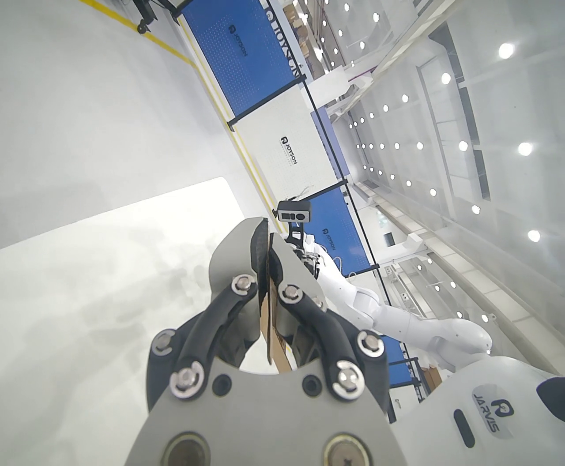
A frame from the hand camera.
Compare the surface at 319,189 with the surface at 140,241: which one is closer to the camera?
Answer: the surface at 140,241
Figure out whether the surface at 131,70 or the surface at 53,350 is nearer the camera.
Answer: the surface at 53,350
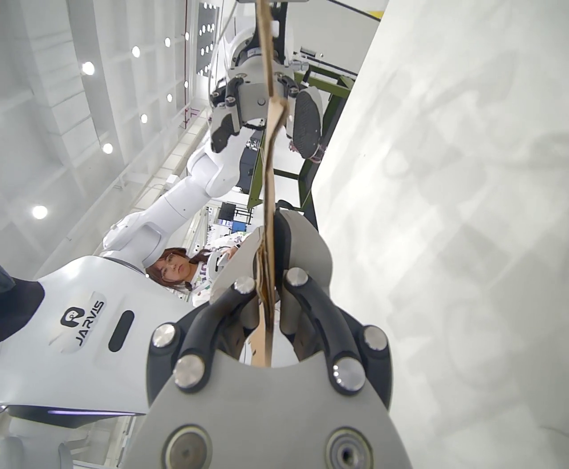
Compare the surface at 257,243 with the surface at 462,102: which one is closer to the camera?
Answer: the surface at 257,243
Figure out whether the surface at 387,53 or the surface at 416,296 is nearer the camera.
Answer: the surface at 416,296
